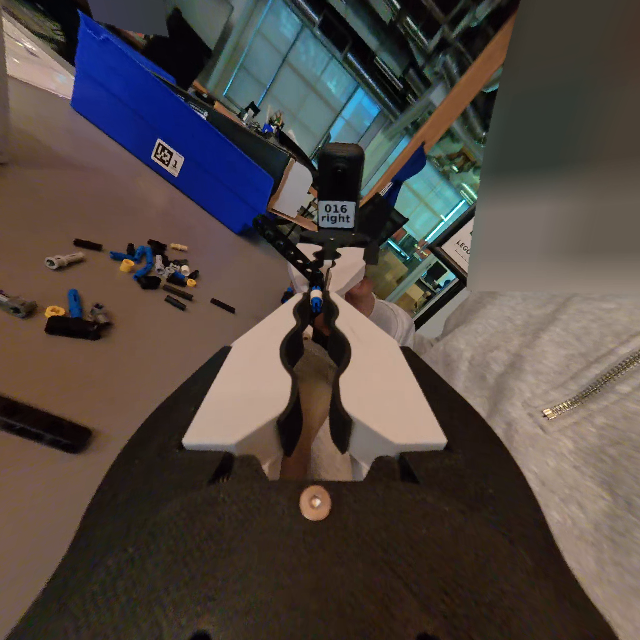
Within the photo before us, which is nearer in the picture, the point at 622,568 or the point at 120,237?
the point at 622,568

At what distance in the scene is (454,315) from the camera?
0.354 m

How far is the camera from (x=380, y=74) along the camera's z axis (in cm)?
449.0

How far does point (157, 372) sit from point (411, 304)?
187.99 inches

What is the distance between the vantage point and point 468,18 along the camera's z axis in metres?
2.491

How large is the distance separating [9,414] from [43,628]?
0.332 ft

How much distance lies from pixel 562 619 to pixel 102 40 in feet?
1.822

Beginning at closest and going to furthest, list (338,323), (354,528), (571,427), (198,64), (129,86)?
(354,528), (338,323), (571,427), (129,86), (198,64)

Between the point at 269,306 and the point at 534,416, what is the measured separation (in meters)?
0.267

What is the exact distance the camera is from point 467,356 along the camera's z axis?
0.861 feet

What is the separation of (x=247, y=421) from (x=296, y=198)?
0.454 metres

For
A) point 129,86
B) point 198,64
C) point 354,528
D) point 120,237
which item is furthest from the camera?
point 198,64

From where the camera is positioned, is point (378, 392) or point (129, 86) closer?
point (378, 392)

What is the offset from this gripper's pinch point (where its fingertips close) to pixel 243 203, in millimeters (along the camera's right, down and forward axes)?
(-113, -158, 247)

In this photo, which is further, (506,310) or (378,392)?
(506,310)

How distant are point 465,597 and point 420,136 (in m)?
3.093

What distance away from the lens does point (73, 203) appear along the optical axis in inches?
8.93

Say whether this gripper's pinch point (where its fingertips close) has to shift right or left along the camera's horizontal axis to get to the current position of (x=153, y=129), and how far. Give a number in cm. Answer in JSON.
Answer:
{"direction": "left", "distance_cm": 22.5}

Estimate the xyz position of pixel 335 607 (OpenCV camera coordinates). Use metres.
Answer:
(0.002, 0.042, 0.039)

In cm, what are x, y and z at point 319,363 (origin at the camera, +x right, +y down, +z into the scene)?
(0.0, 5.0, 30.6)

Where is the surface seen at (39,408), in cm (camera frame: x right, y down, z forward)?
(-12.2, 3.9, 11.7)

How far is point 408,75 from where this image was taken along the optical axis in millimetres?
3995

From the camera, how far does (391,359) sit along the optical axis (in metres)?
0.089

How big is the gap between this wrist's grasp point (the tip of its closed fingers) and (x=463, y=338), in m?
0.200

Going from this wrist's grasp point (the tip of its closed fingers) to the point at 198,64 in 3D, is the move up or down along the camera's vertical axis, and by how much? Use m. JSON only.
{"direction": "up", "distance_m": 1.831}

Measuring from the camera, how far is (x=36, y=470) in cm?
10.3

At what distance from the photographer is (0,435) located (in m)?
0.103
